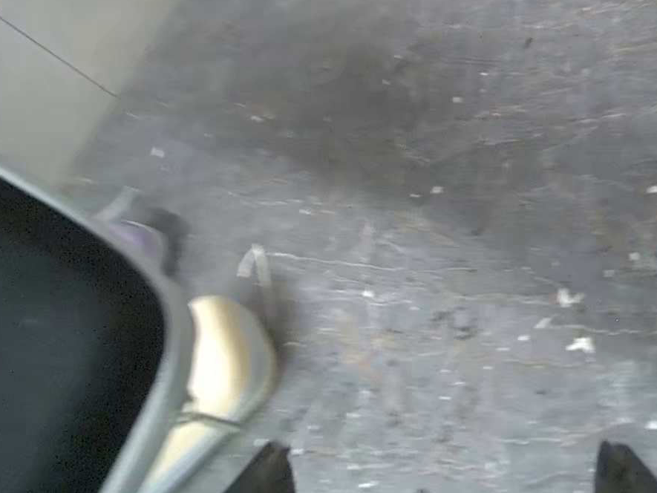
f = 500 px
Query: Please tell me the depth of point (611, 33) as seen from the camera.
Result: 287mm.
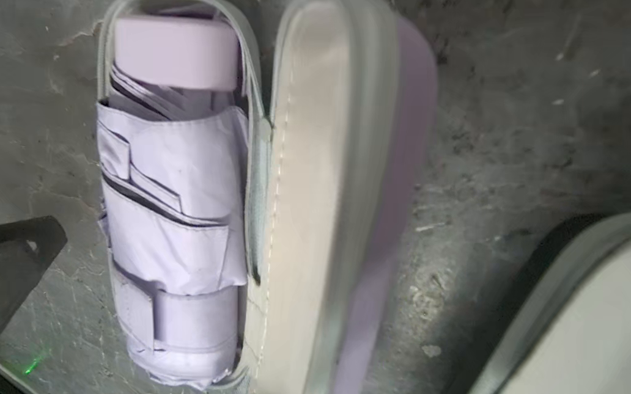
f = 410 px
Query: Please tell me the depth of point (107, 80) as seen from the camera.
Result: 166mm.
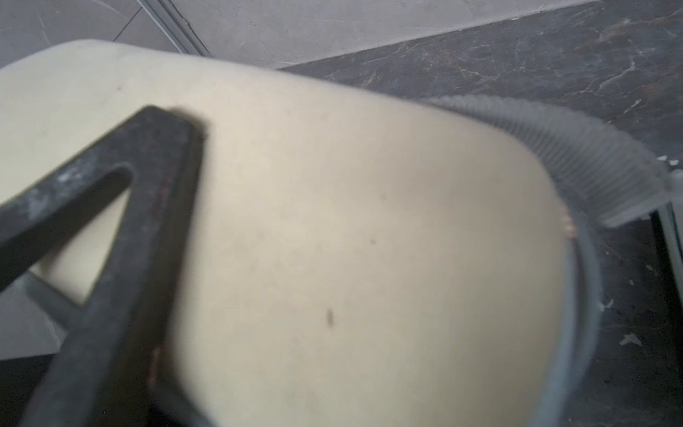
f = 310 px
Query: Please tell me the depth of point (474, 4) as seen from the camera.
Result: 409mm.
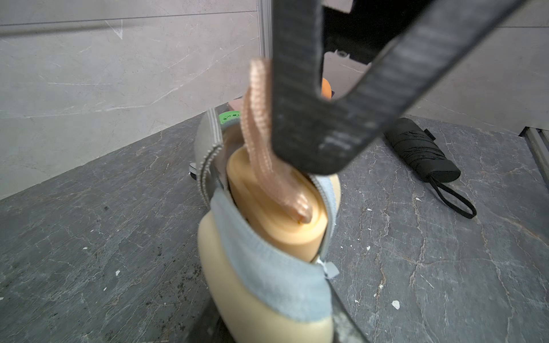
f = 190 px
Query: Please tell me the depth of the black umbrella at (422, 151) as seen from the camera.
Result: 329mm.
